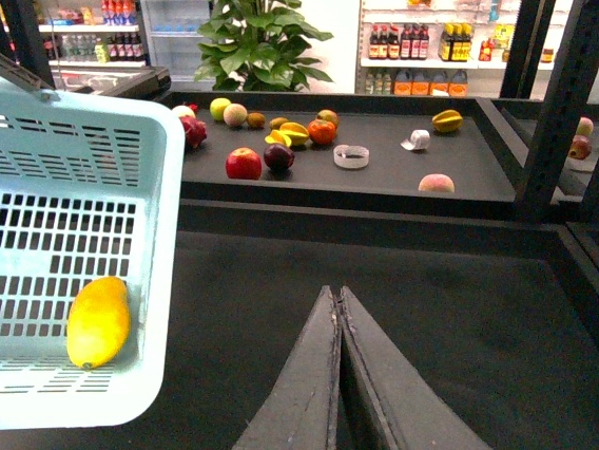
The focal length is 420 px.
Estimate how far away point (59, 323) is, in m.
0.497
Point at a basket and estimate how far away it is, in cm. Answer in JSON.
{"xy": [59, 208], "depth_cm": 53.1}
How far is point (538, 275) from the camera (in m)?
0.753
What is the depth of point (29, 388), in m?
0.360
